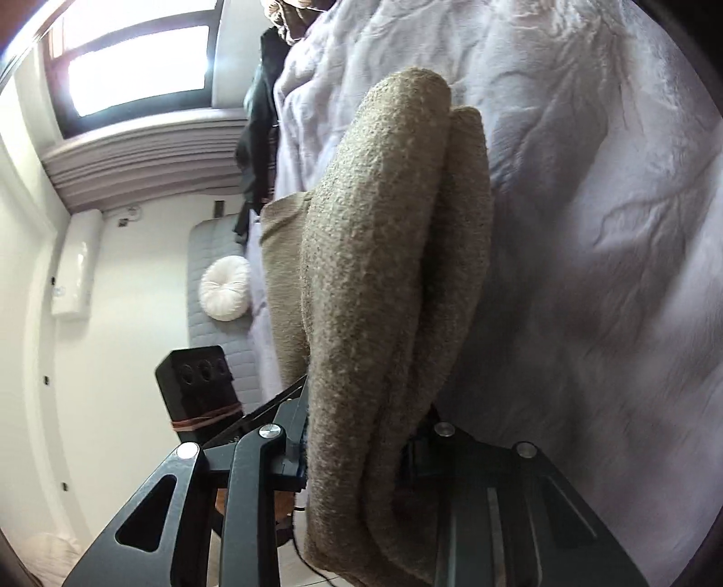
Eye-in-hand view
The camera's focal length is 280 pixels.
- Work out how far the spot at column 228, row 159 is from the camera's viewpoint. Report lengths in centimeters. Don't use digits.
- one hundred sixty-three centimetres
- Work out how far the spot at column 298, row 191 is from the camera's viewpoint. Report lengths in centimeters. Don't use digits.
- forty-seven centimetres
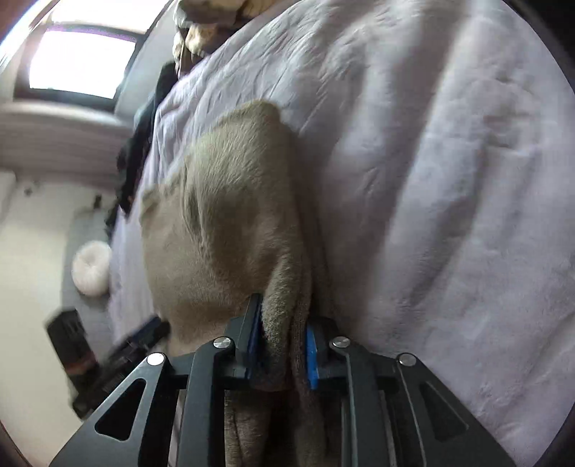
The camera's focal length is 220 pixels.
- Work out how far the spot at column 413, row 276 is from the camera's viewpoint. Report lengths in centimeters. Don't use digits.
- seven centimetres
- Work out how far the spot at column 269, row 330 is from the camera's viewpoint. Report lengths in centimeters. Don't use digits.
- eight centimetres
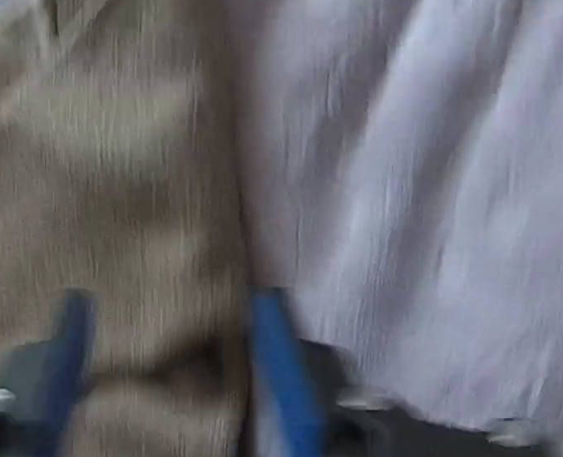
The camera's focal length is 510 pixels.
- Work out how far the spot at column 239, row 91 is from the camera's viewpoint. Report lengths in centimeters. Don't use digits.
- sixteen centimetres
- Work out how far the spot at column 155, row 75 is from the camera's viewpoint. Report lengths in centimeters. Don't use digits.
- eighteen centimetres
